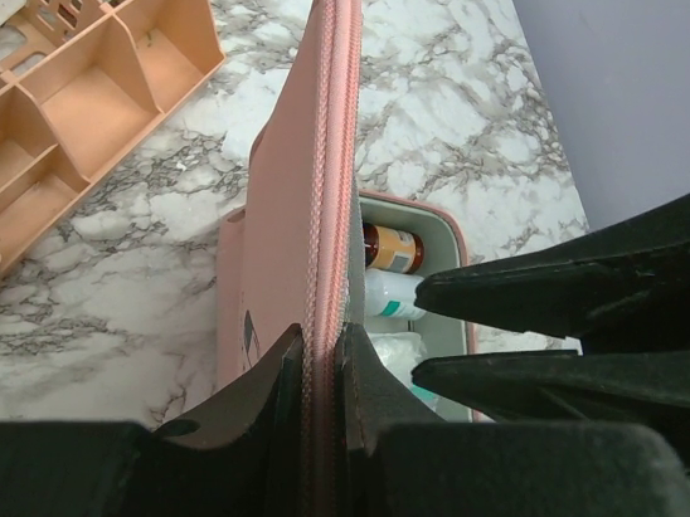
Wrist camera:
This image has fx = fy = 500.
Along the camera's viewing axis, the point at x=659, y=40 is 71 cm out.
The distance from the point at x=489, y=82 to the point at x=659, y=40 is 25 cm.
Depth comparison of the point at x=489, y=82 and the point at x=344, y=205: the farther is the point at x=489, y=82.
From the camera, the point at x=316, y=452 is more distant than the point at x=662, y=478 by 9 cm.
The camera's distance to the point at x=617, y=86 comes out to 76 cm.
In camera coordinates, the point at x=30, y=167 has a depth of 30 cm.
